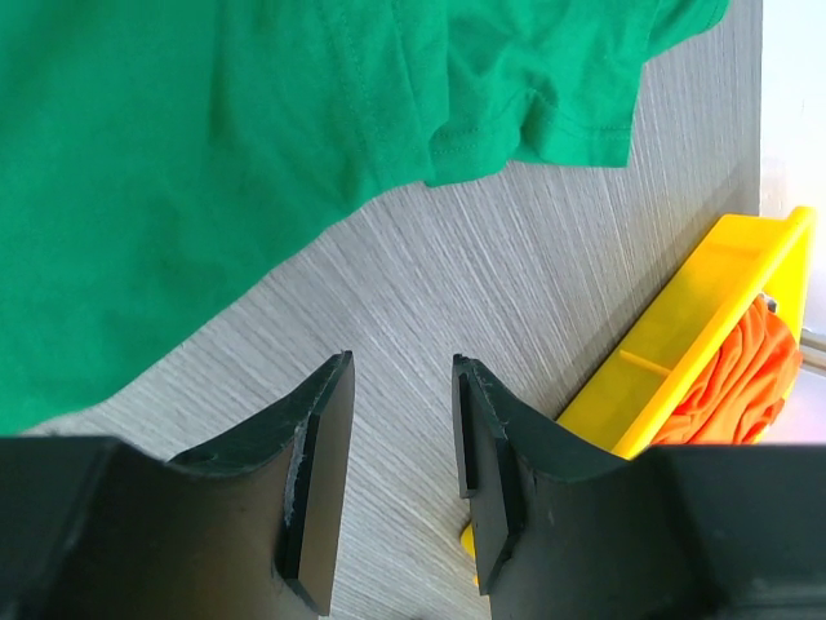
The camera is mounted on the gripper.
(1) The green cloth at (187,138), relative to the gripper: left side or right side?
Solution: left
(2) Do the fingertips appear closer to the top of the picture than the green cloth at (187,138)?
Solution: no
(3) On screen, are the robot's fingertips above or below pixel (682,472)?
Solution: above
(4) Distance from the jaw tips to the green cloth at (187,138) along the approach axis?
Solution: 60 millimeters
